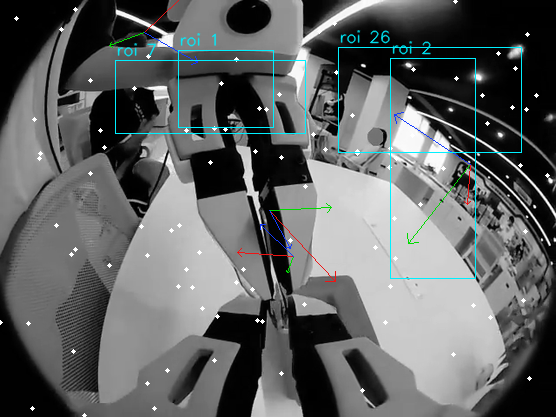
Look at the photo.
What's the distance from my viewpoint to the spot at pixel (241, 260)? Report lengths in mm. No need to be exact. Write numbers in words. seventy-three millimetres
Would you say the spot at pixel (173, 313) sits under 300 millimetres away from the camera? yes
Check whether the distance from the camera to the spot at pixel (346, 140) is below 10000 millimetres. yes
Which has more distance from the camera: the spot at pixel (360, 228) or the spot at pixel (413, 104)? the spot at pixel (413, 104)
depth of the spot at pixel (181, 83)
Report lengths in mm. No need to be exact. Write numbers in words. seventy-seven millimetres
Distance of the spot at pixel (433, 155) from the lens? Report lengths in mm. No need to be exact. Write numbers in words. three thousand nine hundred ninety-two millimetres
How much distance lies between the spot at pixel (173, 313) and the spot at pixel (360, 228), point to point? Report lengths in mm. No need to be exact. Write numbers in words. four hundred eighty millimetres
